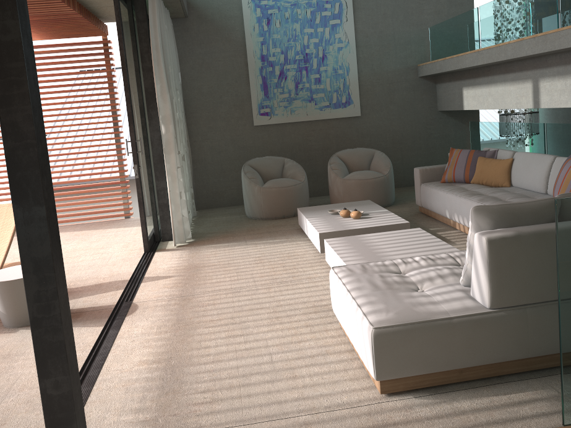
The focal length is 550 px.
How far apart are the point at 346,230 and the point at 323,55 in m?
4.12

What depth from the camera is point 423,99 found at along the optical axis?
8.76 meters

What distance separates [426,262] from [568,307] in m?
1.20

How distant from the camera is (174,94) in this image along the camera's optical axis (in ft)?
22.2

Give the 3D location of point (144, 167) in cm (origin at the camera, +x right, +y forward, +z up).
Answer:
(-169, 655, 56)

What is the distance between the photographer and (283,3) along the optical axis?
820cm

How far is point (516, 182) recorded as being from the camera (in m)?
5.77

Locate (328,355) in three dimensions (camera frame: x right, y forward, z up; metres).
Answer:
(0.25, 3.24, -0.82)

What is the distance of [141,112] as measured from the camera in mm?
6345

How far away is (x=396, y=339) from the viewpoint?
2.65 meters

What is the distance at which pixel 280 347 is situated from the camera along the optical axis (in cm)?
341

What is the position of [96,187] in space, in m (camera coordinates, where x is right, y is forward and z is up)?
(-3.94, 11.44, 0.55)

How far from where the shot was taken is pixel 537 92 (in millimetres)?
5991

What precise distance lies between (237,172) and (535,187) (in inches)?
180

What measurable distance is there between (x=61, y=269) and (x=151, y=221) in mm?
4493

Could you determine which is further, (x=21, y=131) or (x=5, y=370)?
(x=5, y=370)

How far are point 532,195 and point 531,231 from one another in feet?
9.75

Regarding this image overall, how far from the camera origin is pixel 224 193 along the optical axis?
8.64 meters

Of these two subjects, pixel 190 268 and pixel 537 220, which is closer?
pixel 537 220

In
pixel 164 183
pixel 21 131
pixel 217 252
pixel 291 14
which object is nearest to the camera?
pixel 21 131

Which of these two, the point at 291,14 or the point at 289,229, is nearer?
the point at 289,229

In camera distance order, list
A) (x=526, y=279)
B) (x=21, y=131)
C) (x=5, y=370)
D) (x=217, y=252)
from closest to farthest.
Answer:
(x=21, y=131), (x=526, y=279), (x=5, y=370), (x=217, y=252)

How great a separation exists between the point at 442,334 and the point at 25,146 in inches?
79.6
